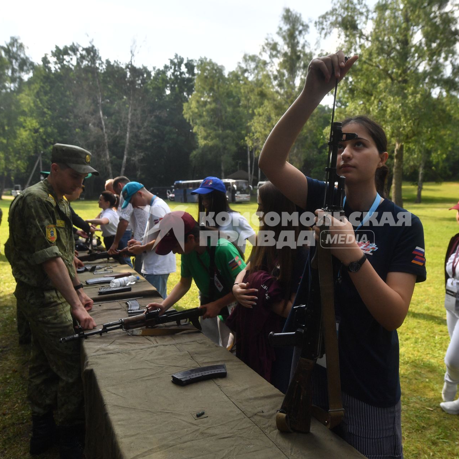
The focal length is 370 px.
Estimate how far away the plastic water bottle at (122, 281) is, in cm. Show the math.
Edges: (109, 284), (138, 278)
Actual size ~ 30.8 cm
Size in the image = sqrt((138 - 109)**2 + (284 - 278)**2) = 30 px
Distance from the camera = focal length * actual size / size in the image = 370 * 30.8 / 30 = 379.9 cm
